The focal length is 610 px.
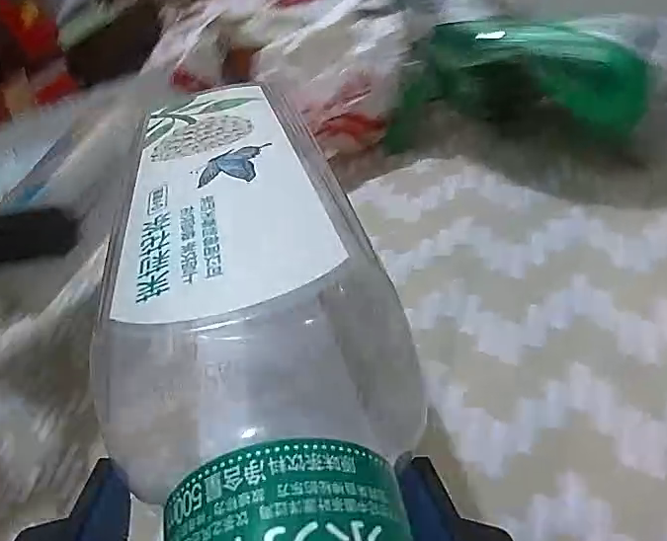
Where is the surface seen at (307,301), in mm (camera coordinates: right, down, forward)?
(-5, 6, 111)

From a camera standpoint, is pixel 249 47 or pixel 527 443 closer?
pixel 527 443

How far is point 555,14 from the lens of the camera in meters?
0.361

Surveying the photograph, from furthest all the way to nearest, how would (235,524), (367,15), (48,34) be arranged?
(48,34)
(367,15)
(235,524)

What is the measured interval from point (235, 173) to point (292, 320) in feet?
0.173

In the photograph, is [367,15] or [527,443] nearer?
[527,443]

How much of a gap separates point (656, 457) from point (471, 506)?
4.8 centimetres

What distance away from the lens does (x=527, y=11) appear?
0.375 meters

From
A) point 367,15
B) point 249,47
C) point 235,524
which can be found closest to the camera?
point 235,524

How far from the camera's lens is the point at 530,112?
0.264 meters

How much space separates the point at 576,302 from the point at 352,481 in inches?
4.41

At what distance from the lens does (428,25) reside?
0.767 ft

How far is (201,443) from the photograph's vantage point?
9.4 cm

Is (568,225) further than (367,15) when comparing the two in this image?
No

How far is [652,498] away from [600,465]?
0.016 metres

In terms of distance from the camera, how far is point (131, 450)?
10.1 centimetres

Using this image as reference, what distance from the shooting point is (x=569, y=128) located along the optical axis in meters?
0.245

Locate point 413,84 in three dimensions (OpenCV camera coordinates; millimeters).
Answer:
(35, -79, 251)

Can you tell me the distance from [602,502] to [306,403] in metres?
0.080

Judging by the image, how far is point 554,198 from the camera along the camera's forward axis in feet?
0.699

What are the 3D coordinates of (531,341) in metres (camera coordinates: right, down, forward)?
(0.057, 0.019, 0.169)

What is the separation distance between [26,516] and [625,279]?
8.33 inches

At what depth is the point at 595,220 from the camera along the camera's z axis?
197 mm
